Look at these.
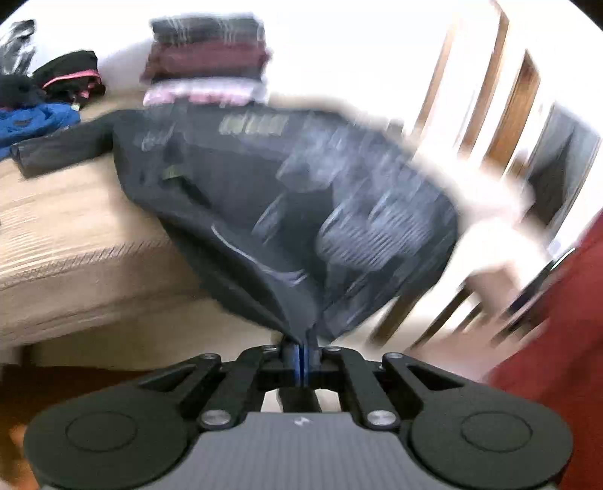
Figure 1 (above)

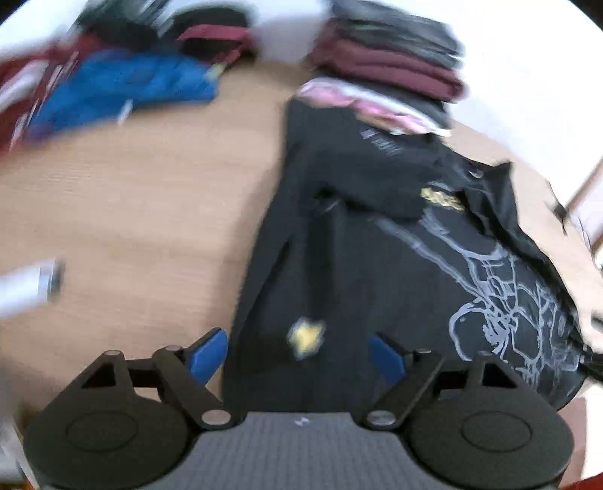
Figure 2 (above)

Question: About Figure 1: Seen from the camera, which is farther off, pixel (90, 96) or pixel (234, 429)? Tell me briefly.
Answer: pixel (90, 96)

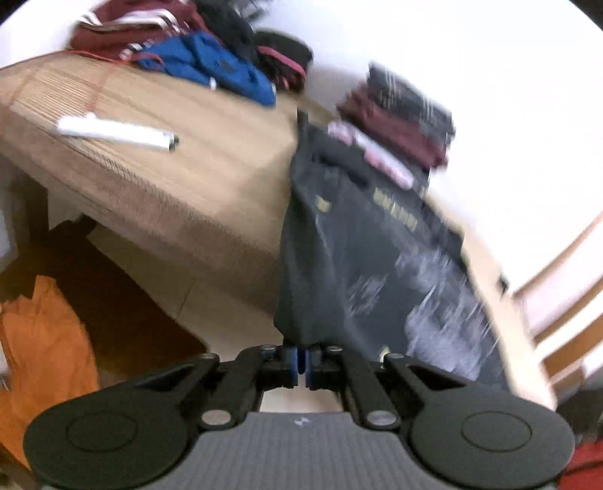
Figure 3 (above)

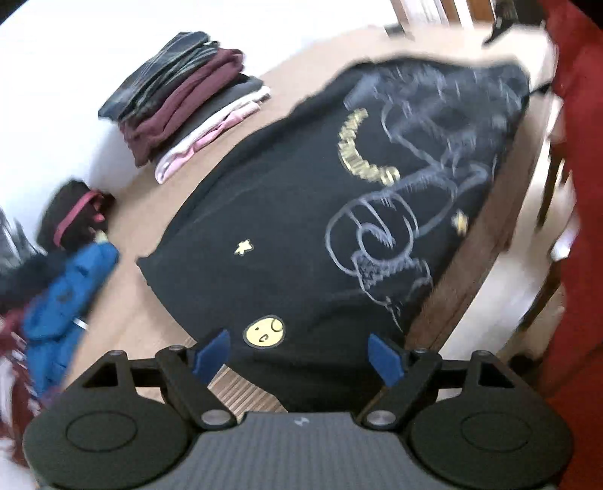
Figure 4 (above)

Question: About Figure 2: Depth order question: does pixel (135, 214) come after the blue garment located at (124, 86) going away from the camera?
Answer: No

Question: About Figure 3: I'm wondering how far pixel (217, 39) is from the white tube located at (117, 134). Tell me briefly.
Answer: Around 481 mm, point to point.

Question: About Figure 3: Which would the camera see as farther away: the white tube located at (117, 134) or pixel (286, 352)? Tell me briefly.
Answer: The white tube located at (117, 134) is further away.

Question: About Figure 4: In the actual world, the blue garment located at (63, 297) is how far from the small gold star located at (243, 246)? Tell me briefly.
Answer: 438 mm or so.

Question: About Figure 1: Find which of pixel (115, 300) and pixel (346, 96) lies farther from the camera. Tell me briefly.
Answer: It's pixel (346, 96).

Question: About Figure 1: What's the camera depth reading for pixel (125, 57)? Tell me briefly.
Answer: Approximately 650 mm.

